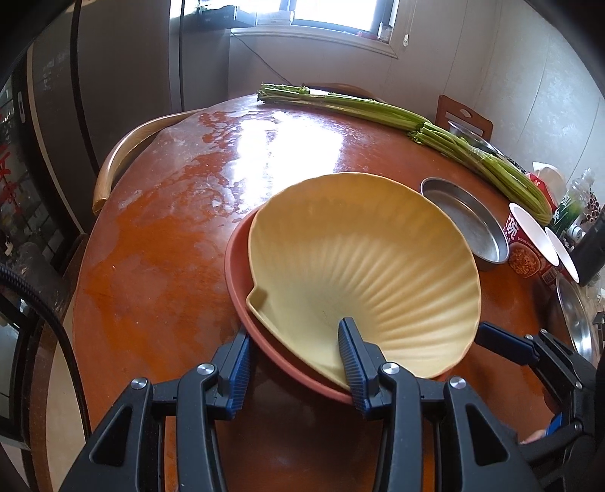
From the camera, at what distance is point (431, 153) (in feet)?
1.257

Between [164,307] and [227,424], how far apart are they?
8.1 cm

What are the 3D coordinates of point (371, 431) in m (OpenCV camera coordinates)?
(0.040, 0.093, 0.101)

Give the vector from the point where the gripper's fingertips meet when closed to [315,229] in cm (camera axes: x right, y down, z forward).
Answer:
(1.1, -5.9, 2.7)

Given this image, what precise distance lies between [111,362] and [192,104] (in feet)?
3.071

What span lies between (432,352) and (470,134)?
2.277 ft

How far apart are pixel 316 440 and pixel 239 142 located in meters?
0.328

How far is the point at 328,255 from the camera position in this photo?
0.154m

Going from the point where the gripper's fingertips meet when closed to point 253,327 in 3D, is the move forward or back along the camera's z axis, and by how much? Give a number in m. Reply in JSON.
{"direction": "back", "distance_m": 0.030}

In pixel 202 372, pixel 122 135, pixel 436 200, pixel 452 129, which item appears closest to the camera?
pixel 202 372

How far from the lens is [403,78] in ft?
2.978

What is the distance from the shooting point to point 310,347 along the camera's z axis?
12.1cm

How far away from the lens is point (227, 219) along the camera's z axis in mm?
182

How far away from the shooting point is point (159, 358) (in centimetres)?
10.9

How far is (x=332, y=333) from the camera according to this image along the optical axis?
13.0cm

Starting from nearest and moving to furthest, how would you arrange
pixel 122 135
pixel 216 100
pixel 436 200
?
pixel 436 200 < pixel 122 135 < pixel 216 100

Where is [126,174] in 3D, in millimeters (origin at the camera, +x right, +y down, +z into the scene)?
(-216, -112, 213)

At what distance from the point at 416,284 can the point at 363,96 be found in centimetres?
126.6

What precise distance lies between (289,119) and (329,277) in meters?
0.347

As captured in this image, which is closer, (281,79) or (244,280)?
(244,280)

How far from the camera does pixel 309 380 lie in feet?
0.284

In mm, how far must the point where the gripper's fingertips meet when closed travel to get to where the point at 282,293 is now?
21

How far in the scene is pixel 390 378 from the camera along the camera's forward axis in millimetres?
71

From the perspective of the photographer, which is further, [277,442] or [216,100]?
[216,100]

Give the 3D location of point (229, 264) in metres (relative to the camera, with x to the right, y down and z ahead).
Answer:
(-0.038, 0.000, 0.121)

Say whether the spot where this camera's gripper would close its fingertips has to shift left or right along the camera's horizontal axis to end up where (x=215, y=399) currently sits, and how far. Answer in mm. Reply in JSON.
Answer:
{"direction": "left", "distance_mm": 29}

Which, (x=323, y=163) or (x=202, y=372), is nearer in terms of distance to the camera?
(x=202, y=372)
